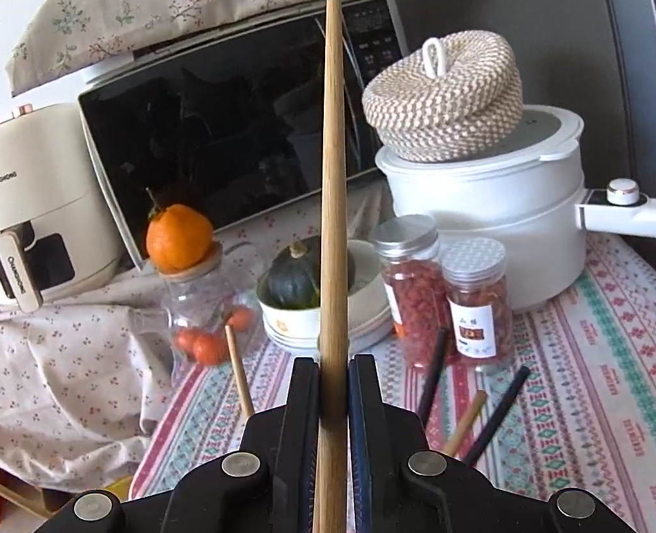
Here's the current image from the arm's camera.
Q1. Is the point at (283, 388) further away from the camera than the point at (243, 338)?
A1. No.

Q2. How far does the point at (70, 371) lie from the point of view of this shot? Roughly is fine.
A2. About 62 cm.

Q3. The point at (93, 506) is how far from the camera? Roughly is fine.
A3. About 7 cm.

